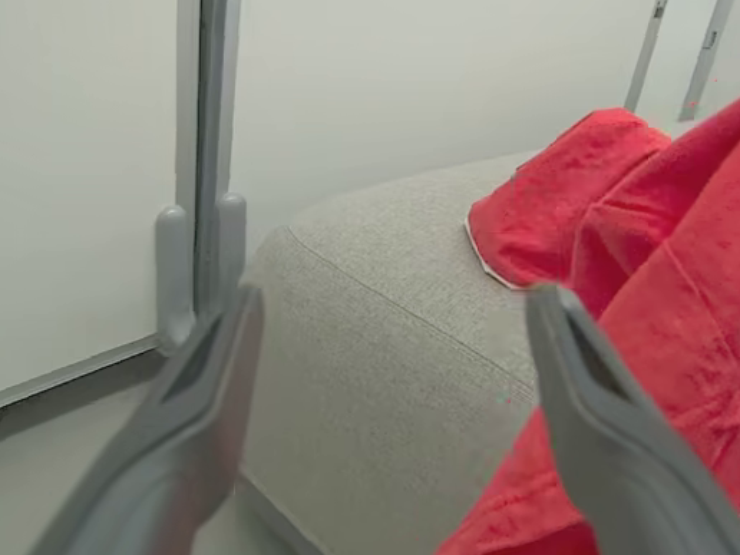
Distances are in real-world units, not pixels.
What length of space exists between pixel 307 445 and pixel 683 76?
1238 mm

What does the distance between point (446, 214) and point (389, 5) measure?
17.35 inches

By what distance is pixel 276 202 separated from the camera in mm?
897

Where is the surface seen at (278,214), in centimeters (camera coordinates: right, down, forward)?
(-11.5, -8.1, 90.6)

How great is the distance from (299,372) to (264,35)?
16.76 inches

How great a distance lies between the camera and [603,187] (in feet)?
1.39

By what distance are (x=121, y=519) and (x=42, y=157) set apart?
2.170 feet

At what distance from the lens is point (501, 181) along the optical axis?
0.63m

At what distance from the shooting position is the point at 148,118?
0.72 metres

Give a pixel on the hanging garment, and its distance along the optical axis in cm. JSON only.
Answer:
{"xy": [734, 334], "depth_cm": 16.6}

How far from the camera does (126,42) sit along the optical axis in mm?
667

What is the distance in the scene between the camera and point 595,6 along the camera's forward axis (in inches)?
48.33

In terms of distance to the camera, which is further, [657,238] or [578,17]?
[578,17]

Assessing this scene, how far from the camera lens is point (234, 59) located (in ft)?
2.49

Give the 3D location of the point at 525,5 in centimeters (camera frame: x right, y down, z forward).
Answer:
(24.8, -43.4, 108.3)

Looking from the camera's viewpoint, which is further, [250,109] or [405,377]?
[250,109]

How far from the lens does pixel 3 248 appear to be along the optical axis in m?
0.67

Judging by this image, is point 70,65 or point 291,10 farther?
point 291,10
